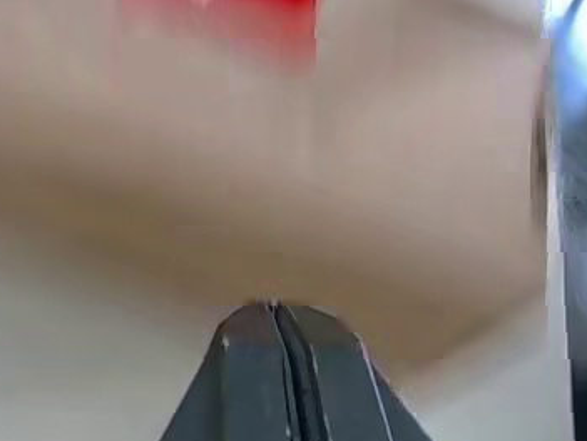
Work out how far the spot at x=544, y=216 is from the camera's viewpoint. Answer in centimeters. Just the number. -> 14.0
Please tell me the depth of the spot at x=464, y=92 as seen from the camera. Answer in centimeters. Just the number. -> 15.7
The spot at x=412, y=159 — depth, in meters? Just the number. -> 0.139
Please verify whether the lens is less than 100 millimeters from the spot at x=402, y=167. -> No.
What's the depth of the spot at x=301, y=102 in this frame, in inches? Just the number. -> 5.5
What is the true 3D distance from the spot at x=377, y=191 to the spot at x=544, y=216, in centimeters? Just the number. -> 3.6
